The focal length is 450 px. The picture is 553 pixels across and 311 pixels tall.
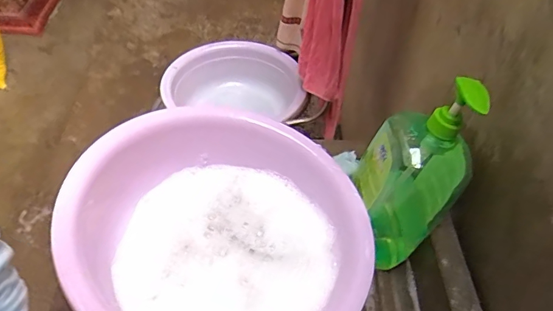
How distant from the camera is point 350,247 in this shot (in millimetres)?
550

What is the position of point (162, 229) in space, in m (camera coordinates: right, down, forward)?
(-0.148, 0.095, 0.578)

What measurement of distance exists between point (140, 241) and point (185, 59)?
0.706m

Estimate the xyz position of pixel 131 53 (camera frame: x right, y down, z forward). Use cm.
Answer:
(-75.9, -53.2, 234.7)

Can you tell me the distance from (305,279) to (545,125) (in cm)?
30.1

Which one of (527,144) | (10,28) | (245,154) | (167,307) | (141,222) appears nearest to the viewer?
(527,144)

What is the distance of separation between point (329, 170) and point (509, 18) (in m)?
0.274

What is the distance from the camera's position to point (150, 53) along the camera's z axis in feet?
7.690

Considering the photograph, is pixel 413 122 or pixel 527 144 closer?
pixel 527 144

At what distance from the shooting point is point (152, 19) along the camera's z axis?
257.5cm

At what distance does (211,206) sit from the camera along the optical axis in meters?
0.611

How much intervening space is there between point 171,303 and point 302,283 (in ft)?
0.505

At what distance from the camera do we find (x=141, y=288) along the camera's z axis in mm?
524

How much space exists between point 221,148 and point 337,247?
0.213 metres

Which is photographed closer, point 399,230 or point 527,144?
point 527,144

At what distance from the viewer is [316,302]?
0.507 metres

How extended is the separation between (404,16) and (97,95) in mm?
1600

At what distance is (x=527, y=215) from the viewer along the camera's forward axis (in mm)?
454

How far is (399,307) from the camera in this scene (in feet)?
2.002

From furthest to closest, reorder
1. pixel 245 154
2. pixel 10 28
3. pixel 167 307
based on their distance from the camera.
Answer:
pixel 10 28, pixel 245 154, pixel 167 307

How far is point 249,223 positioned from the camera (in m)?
0.591

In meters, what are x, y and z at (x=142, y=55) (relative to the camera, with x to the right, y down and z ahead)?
(-0.700, -0.522, 2.332)

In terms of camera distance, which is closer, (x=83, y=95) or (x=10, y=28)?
(x=83, y=95)
